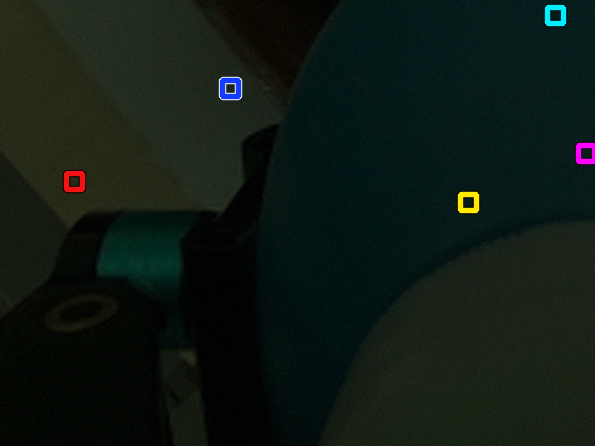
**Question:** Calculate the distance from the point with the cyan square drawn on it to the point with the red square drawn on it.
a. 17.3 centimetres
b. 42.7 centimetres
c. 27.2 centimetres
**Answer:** b. 42.7 centimetres

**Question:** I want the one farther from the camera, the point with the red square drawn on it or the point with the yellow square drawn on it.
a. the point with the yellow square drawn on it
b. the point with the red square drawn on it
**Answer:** b. the point with the red square drawn on it

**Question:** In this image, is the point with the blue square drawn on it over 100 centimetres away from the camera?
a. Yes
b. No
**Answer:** b. No

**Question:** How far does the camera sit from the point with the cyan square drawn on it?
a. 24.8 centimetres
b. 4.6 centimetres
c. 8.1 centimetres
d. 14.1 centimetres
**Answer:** c. 8.1 centimetres

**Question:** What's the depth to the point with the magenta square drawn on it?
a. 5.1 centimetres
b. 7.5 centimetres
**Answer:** b. 7.5 centimetres

